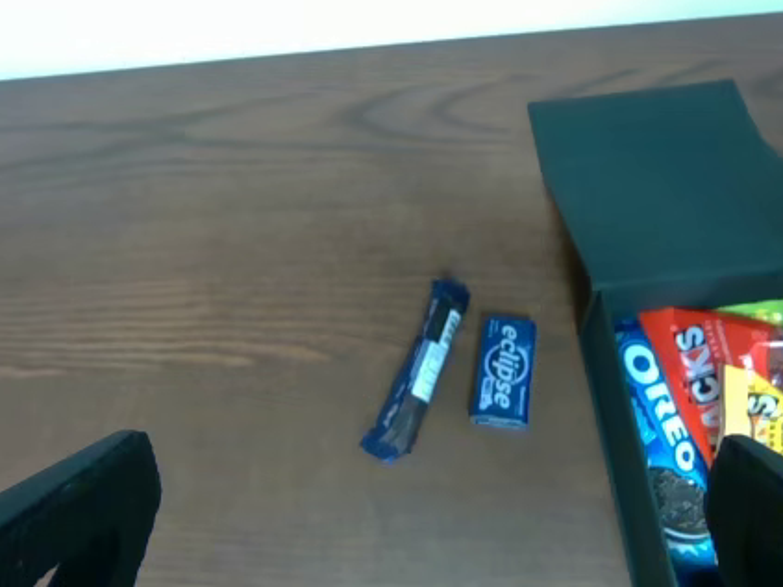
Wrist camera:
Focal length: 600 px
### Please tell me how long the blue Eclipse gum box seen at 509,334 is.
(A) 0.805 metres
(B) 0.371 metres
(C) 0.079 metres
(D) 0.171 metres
C

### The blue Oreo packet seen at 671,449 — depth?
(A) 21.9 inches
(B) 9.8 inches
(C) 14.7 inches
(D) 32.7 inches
C

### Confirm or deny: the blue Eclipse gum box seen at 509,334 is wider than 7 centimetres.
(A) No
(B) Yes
A

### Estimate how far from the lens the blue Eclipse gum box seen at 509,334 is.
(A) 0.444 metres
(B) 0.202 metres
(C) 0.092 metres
A

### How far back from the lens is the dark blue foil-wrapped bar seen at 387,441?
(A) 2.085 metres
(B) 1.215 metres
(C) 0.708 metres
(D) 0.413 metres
D

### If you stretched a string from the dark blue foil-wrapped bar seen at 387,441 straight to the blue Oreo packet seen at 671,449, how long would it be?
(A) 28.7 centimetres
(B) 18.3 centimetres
B

